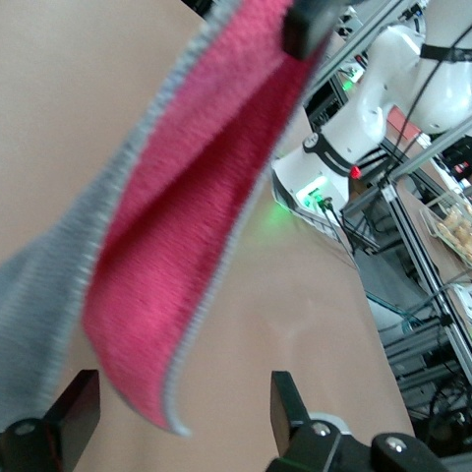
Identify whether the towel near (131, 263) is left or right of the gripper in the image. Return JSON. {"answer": "left"}
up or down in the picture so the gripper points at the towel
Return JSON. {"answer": "up"}
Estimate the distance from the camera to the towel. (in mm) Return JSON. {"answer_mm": 137}
